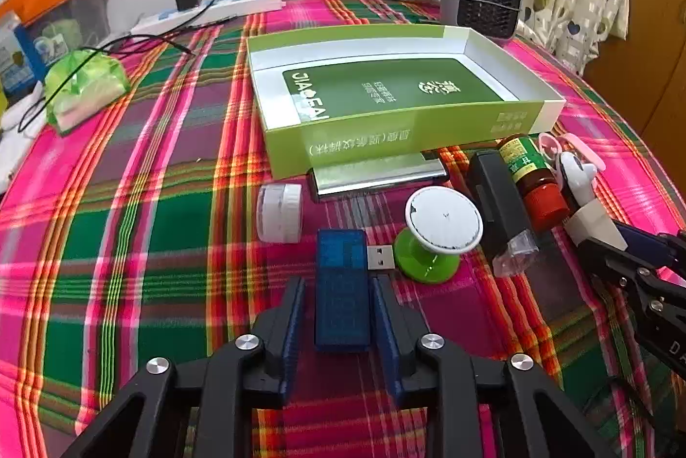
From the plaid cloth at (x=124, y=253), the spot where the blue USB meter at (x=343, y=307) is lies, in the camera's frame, 0.120 meters right, 0.012 meters down and 0.028 meters back.
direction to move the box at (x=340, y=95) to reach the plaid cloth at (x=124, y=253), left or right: left
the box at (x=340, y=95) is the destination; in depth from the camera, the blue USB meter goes farther
